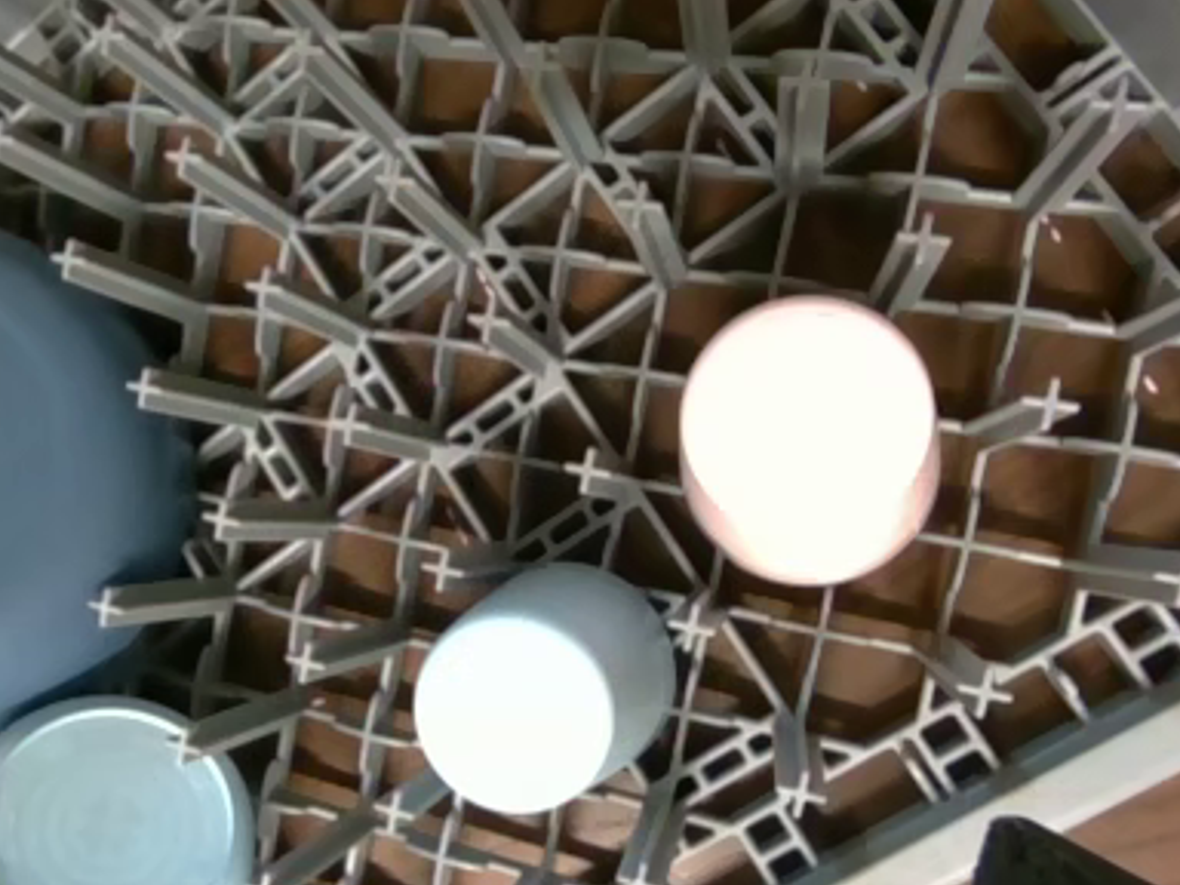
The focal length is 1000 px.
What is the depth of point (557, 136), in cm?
33.8
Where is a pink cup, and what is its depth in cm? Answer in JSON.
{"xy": [812, 410], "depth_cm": 23.5}
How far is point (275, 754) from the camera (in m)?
0.407
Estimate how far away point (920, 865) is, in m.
0.318
